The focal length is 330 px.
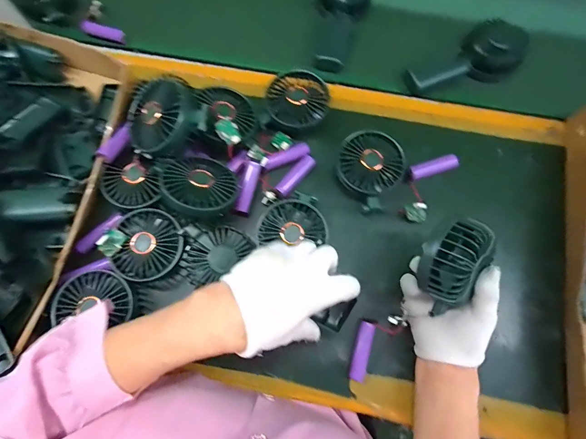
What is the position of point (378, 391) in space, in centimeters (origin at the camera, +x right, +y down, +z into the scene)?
(10.0, 20.2, 38.7)

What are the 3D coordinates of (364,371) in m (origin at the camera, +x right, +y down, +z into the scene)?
(0.084, 0.178, 0.385)

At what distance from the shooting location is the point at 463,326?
33.5 cm

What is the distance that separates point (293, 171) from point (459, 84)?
30.4 centimetres

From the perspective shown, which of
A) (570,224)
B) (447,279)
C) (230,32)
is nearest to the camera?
(447,279)

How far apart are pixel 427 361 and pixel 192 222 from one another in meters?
0.31

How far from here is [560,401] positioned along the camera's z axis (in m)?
0.39

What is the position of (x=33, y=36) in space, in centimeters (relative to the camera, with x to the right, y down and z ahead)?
(-35.5, -25.0, 45.1)

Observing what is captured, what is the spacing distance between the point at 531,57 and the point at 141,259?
0.74 m

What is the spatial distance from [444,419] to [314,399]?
0.14m

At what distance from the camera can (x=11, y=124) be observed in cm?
43.1

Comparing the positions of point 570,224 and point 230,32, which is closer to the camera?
point 570,224

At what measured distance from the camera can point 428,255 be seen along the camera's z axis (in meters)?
0.31

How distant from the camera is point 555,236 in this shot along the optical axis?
42.0 centimetres

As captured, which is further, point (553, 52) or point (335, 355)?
point (553, 52)

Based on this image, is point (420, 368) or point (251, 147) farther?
point (251, 147)

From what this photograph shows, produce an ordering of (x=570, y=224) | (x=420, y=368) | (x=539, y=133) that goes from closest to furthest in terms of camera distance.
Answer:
(x=420, y=368), (x=570, y=224), (x=539, y=133)

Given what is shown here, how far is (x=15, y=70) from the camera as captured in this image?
0.44 m

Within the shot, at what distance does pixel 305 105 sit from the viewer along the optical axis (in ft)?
1.47

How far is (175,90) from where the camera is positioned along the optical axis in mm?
367

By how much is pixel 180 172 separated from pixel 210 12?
35.0 cm

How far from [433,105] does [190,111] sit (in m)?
0.34

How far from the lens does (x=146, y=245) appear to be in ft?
1.28
